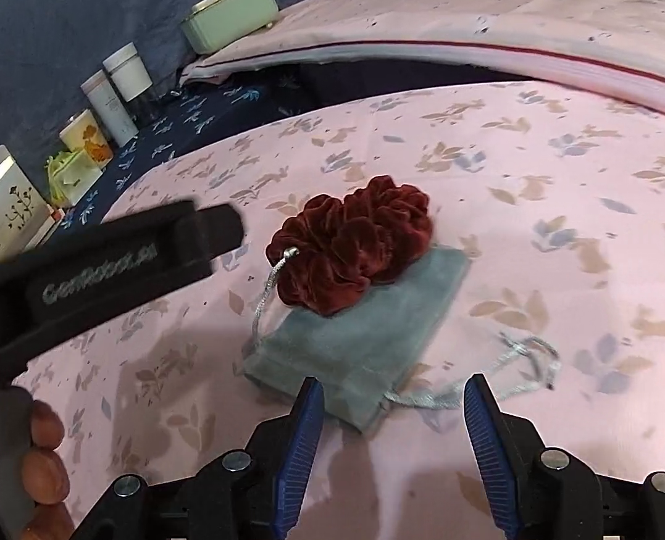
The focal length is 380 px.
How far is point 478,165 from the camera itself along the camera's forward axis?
0.219 m

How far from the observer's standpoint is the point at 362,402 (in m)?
0.138

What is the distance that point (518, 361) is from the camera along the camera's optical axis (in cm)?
13.5

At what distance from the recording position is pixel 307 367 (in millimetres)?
161

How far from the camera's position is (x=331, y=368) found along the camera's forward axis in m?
0.154

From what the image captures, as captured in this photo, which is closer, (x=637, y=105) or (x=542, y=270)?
(x=542, y=270)

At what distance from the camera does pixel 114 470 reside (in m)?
0.176

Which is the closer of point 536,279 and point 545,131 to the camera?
point 536,279

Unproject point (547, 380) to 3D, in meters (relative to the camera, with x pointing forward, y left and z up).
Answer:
(0.124, -0.081, -0.042)

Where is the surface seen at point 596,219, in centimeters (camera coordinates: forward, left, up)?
(16.1, -13.3, 2.8)

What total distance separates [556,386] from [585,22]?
1.205 ft

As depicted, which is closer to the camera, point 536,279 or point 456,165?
point 536,279

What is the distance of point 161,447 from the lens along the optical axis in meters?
0.174

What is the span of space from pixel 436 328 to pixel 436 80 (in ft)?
0.988

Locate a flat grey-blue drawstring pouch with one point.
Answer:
(366, 334)

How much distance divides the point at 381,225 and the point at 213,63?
2.259 feet

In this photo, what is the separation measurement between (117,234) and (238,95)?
0.633m

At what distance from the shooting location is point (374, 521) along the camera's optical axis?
0.117 metres

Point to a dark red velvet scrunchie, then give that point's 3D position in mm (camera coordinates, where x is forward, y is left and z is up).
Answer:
(353,242), at (171, -9, 12)

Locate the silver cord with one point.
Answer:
(514,365)
